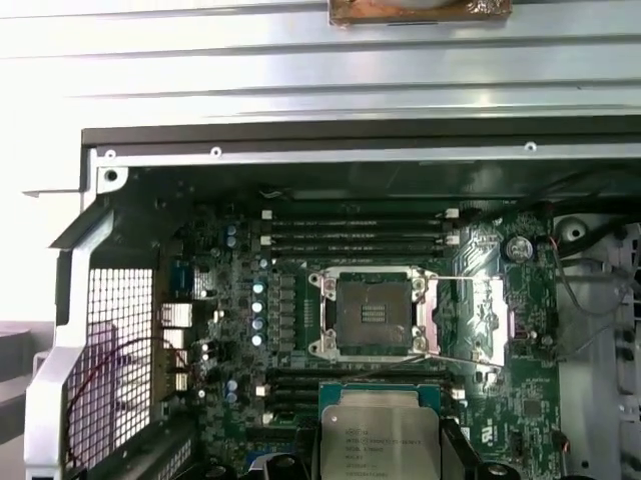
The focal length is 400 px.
depth from camera for the spot at pixel column 145, row 370
(in millimetres) Say it as you would aloud.
=> two hundred seventy-four millimetres
What's the depth of the spot at pixel column 64, row 99 in this frame? (in millimetres) Say it as you would aloud.
=> one hundred eighty-eight millimetres
How much distance lies between the cpu at column 380, row 436 and the plate at column 478, row 315, point to point? (in millimetres) Say it as you would aloud.
=> one hundred eighty-one millimetres
Let me know the depth of the cpu at column 380, row 436. (in millimetres) Say it as you would aloud.
=> one hundred forty-six millimetres
How far is the spot at pixel column 408, row 262 from the spot at pixel column 145, row 370? (in millimetres) Say it as you would aloud.
=> two hundred seven millimetres
Give the depth of the plate at column 478, row 315 relative to the camera. (in millimetres) Say it as you would aloud.
=> two hundred ninety-eight millimetres
What's the spatial distance between the spot at pixel column 64, row 99 and the spot at pixel column 312, row 231? (in millimetres) Say it as you would aloud.
=> one hundred eighty-one millimetres
